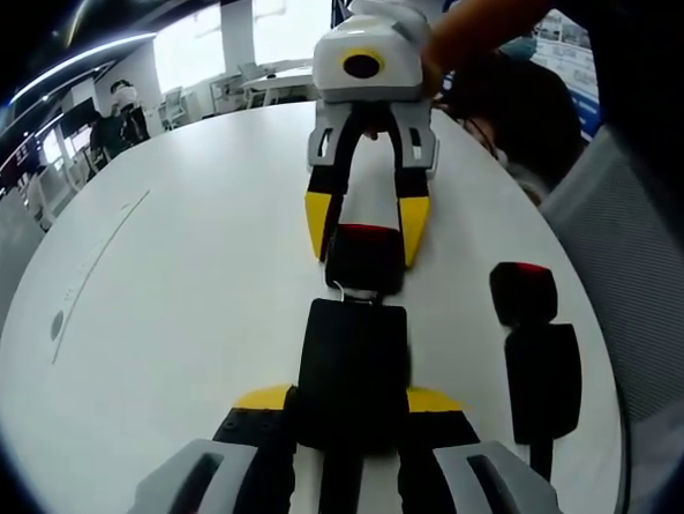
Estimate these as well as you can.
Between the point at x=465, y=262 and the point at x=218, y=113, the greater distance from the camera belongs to the point at x=218, y=113.
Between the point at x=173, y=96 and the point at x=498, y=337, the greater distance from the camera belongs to the point at x=173, y=96.
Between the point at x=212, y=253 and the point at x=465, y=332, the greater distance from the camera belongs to the point at x=212, y=253.
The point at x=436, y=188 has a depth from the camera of 25.6 cm.
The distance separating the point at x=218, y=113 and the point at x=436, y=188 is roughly 477.4 cm.
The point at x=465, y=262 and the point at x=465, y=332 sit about 6.3 cm from each other.
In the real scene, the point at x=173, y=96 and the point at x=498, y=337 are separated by 481.5 cm, point to point.
